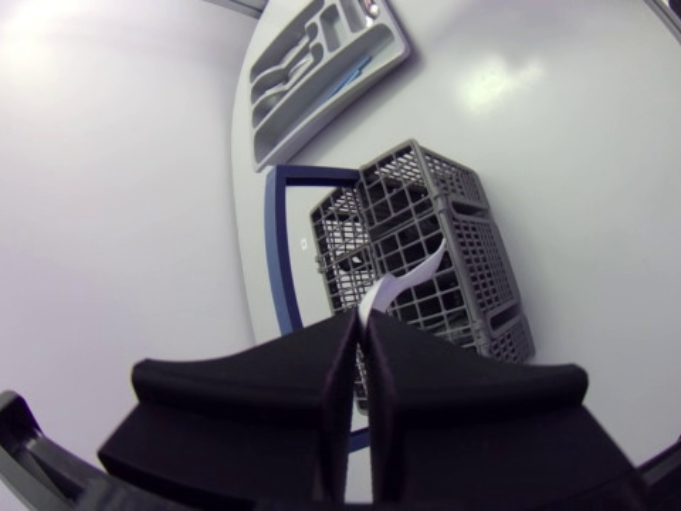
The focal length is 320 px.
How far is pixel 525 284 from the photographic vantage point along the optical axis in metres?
0.281

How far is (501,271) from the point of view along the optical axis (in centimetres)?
27.0

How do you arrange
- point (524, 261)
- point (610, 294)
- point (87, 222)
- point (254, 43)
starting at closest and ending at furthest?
point (610, 294)
point (524, 261)
point (87, 222)
point (254, 43)

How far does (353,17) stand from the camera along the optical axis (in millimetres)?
427

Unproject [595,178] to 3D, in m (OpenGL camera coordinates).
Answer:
(0.234, 0.067, -0.222)

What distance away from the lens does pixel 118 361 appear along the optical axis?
0.504 meters

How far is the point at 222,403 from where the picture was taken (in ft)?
0.130

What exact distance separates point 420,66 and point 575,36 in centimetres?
20.9

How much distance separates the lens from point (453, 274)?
22.5cm

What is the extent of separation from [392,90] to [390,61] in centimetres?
4.8

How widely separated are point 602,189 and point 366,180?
0.224 meters

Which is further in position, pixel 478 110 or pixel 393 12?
pixel 393 12

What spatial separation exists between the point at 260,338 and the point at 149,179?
457mm

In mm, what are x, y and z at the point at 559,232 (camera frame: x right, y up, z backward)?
(207, 19, -253)

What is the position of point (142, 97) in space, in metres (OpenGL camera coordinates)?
(-0.554, 0.418, -0.683)

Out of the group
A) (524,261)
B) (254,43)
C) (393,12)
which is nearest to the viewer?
(524,261)

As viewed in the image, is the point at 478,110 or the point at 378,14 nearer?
the point at 478,110

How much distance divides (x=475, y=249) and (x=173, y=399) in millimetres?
244

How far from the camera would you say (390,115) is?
405mm

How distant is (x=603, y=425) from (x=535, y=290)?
0.169 meters

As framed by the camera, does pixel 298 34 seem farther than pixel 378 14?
Yes

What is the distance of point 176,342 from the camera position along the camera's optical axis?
603mm

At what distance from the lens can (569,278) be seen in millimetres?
247
